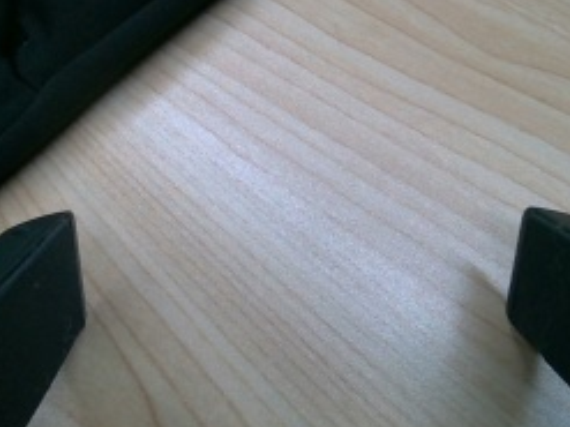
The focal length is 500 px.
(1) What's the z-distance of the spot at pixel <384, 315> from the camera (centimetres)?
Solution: 10.3 cm
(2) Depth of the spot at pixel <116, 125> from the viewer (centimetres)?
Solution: 11.9 cm
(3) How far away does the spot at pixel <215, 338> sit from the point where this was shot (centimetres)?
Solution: 9.9 cm
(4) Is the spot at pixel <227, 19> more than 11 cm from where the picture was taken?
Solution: yes
